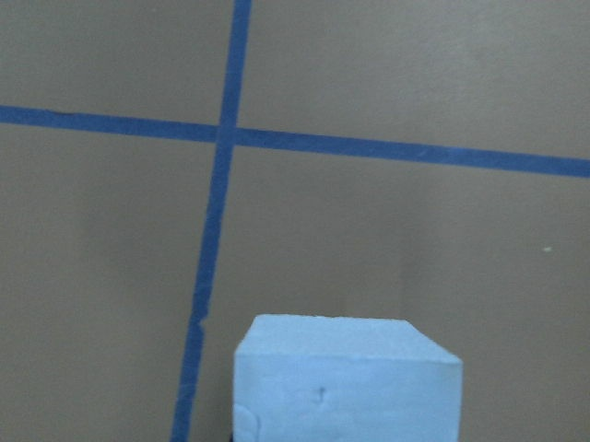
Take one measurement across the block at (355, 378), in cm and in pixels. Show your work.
Physical size: about 6.6 cm
Endpoints: (234, 378), (461, 378)
Size in pixels = 461 - 234 = 227 px
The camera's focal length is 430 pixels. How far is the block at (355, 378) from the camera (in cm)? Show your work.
Depth = focal length * physical size / size in pixels = 430 * 6.6 / 227 = 12.5 cm
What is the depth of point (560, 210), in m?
0.225
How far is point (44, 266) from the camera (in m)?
0.231
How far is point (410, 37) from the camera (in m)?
0.235
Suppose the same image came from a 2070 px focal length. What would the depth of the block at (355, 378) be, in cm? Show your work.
Depth = focal length * physical size / size in pixels = 2070 * 6.6 / 227 = 60.2 cm
